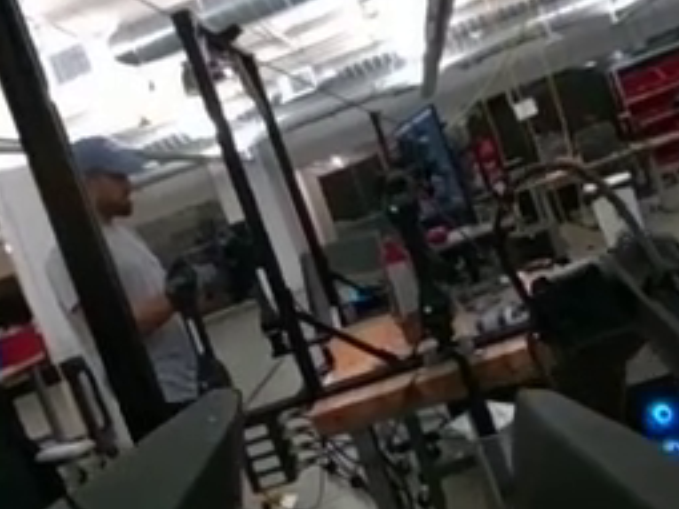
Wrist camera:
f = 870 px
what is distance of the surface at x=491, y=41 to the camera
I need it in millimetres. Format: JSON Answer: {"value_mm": 5762}
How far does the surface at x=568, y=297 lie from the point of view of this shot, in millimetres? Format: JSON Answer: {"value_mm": 569}
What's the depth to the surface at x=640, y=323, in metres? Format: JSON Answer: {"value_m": 0.509}
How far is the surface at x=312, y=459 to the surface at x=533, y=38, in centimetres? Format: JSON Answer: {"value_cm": 421.8}
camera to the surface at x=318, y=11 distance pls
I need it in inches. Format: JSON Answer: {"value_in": 221.9}
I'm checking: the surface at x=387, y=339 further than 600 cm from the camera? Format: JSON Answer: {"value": false}
